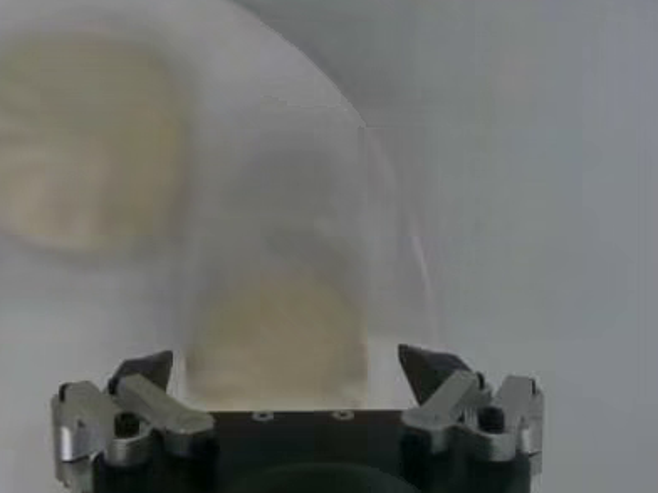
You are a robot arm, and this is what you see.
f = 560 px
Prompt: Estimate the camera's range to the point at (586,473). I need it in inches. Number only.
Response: 13.2

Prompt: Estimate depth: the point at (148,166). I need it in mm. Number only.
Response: 216

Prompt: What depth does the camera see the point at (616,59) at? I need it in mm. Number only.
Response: 336

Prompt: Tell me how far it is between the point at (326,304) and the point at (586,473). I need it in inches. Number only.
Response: 7.9

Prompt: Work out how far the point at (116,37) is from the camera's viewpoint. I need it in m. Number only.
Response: 0.201

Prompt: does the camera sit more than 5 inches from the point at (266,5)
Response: Yes.

